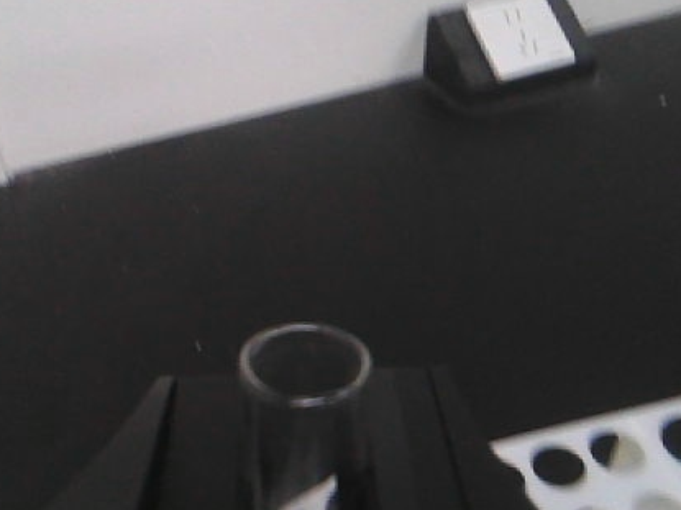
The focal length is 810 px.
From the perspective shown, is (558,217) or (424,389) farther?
(558,217)

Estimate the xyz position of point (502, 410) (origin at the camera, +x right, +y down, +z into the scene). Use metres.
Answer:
(0.099, 0.095, 0.505)

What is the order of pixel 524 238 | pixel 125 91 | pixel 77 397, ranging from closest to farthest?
pixel 77 397
pixel 524 238
pixel 125 91

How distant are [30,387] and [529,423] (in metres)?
0.316

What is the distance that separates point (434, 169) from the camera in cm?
70.6

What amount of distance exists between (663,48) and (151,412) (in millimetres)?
887

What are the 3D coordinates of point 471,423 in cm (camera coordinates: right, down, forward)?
(1.6, 2.1, 10.3)

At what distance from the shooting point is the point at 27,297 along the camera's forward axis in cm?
58.5

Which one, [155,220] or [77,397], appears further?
[155,220]

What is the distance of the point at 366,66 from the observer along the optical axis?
80.7 cm

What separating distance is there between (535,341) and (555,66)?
13.73 inches

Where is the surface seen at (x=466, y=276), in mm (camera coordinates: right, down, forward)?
(93, 16, 599)

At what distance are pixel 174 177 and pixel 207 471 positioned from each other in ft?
2.059

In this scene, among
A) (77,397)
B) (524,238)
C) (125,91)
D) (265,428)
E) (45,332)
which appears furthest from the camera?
(125,91)

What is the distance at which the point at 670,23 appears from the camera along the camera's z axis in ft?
3.011

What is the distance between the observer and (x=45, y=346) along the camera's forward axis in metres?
0.548

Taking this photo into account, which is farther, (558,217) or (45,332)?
(558,217)

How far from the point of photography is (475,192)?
0.679m

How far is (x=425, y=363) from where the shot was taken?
0.535 metres

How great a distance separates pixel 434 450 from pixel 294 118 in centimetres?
69.9

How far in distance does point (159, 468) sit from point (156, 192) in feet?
2.006

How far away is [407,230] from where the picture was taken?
641mm

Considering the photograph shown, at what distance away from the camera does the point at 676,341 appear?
54.8cm
